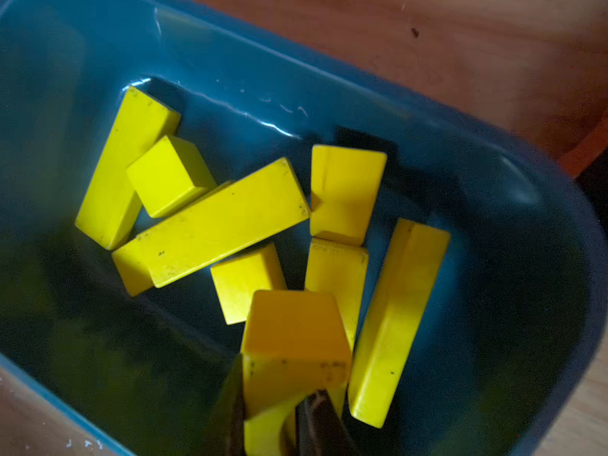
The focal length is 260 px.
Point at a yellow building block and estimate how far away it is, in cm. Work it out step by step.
Location: (211, 226)
Edges: (196, 200), (223, 258)
Size in pixels = √((223 − 196)² + (258 − 200)²) = 64 px
Real size ≈ 3.2 cm
Distance = focal length × real size / size in pixels = 260 × 3.2 / 64 = 13.0 cm
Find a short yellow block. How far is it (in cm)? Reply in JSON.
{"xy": [294, 333], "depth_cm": 7.4}
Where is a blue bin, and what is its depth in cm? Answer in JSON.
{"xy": [30, 73], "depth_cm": 12.8}
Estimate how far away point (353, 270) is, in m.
0.122
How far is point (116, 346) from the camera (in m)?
0.147
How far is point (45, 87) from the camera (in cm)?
13.5
